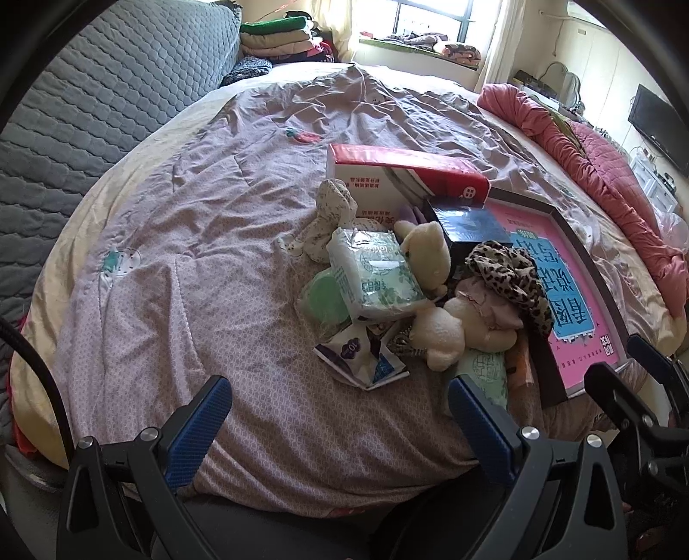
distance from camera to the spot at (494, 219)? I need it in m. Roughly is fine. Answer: 0.23 m
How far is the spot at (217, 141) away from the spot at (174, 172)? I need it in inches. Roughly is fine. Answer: 5 in
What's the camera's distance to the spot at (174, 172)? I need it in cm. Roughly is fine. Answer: 31 cm
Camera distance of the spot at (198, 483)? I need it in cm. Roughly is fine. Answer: 14 cm
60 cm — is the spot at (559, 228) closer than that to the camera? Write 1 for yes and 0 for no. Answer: 1
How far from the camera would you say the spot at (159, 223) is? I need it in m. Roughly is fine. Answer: 0.25 m
